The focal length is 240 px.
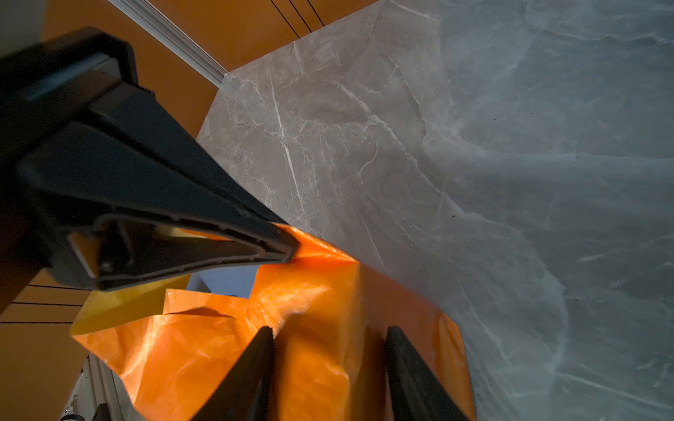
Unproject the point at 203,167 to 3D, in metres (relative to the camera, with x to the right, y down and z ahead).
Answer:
(-0.046, -0.012, 0.086)

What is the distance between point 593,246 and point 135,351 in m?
0.266

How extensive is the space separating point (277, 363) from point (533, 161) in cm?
20.7

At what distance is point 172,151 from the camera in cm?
8.1

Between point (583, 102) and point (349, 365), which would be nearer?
point (349, 365)

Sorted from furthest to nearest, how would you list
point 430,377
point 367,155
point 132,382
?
point 367,155 > point 132,382 > point 430,377

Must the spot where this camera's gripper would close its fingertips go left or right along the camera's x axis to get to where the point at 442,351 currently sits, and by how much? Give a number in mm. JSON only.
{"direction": "right", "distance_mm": 68}

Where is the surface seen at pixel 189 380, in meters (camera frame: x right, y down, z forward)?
(-0.066, 0.078, 0.111)

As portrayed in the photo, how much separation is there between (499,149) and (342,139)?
0.168 meters

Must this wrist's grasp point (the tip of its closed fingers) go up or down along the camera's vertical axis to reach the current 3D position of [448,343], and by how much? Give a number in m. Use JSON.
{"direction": "down", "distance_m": 0.033}

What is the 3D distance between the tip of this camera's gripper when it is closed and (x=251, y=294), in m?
0.039

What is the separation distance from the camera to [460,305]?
16.9 cm

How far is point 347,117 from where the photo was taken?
308mm

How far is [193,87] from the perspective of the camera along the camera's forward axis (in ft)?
2.208

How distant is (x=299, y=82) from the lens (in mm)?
411

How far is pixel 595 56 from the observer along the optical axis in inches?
6.76

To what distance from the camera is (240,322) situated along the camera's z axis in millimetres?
112

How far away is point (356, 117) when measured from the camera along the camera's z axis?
29.8cm

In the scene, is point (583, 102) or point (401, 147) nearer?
point (583, 102)

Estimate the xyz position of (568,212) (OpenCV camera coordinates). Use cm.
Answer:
(15.4, 0.5, 15.2)

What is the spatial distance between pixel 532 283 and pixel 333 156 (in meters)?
0.221

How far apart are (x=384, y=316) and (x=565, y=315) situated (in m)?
0.125

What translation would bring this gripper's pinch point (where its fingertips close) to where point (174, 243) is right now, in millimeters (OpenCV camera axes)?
(-68, -34, 11)

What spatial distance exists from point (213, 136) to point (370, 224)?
489 mm

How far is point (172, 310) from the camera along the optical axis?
130 mm

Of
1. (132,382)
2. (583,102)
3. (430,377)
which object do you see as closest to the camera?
(430,377)

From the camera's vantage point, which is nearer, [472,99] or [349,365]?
[349,365]
